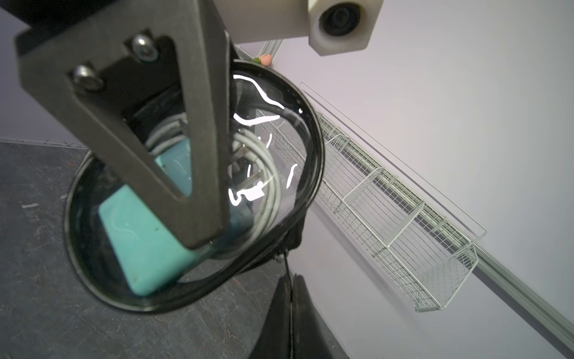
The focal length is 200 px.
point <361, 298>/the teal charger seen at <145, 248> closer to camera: teal charger seen at <145, 248>
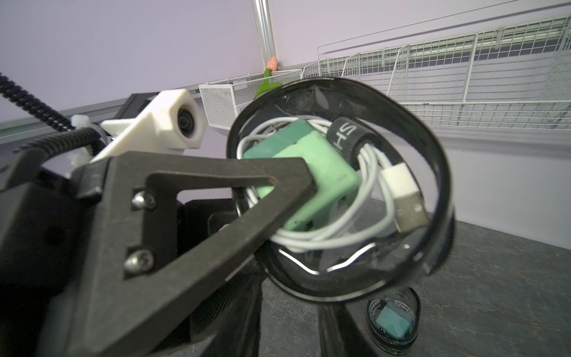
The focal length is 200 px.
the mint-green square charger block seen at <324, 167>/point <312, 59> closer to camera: mint-green square charger block seen at <324, 167>
